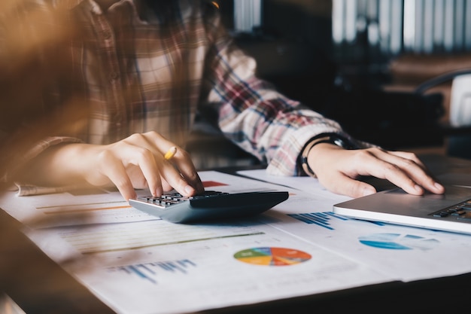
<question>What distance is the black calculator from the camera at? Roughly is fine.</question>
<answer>942 mm</answer>
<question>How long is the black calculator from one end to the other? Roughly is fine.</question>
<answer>180 mm</answer>
